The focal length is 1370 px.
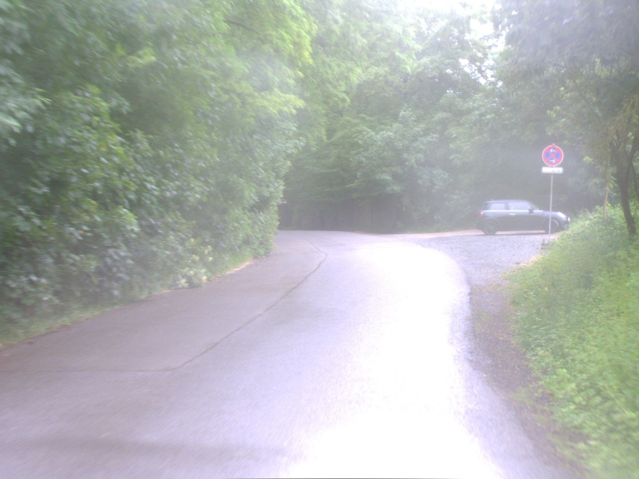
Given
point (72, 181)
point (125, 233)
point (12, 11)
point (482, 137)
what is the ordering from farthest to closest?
point (482, 137)
point (125, 233)
point (72, 181)
point (12, 11)

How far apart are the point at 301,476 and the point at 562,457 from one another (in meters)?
2.55

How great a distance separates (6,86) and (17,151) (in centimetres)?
199

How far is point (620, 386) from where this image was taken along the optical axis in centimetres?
1174

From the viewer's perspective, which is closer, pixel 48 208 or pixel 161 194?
pixel 48 208

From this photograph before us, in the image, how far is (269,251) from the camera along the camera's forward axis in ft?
143

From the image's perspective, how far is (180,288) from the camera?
86.0 ft

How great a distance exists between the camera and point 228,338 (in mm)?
16989

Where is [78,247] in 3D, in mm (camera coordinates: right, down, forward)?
(-3472, 114, 19714)

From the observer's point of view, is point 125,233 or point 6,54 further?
point 125,233

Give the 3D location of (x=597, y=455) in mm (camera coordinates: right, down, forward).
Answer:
(2117, 1632, 10405)

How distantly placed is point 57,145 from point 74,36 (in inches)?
90.8

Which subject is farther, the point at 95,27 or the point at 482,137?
the point at 482,137

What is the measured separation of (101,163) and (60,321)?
8.86 feet

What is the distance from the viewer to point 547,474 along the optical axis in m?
9.02

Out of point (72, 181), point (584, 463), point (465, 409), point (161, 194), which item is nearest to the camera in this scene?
point (584, 463)

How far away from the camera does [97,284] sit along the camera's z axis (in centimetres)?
2187

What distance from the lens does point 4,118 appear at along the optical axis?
13.3m

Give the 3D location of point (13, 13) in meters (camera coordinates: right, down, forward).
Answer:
(-2.84, -2.08, 12.72)

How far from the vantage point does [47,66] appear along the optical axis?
649 inches

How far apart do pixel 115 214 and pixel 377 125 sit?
171 feet

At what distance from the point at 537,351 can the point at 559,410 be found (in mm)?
4310

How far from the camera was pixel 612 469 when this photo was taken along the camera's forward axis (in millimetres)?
10109
